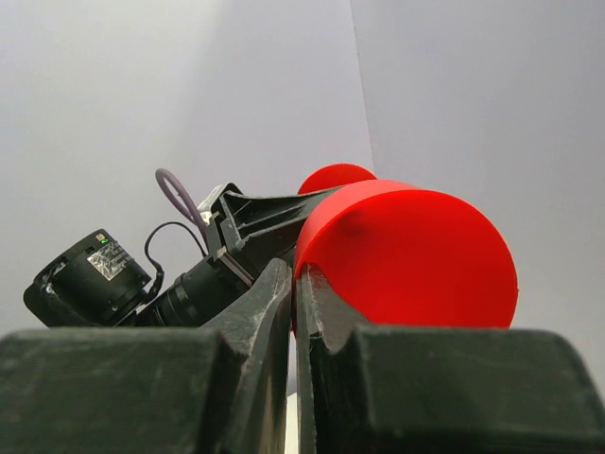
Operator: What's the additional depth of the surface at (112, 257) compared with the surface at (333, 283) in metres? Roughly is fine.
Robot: 0.12 metres
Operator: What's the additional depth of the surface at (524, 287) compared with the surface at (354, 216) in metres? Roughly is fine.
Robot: 0.52 metres
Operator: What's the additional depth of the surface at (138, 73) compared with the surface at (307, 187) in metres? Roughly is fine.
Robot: 0.33 metres
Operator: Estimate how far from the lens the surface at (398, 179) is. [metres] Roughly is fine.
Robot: 0.83 metres
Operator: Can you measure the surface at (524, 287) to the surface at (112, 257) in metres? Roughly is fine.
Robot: 0.67 metres
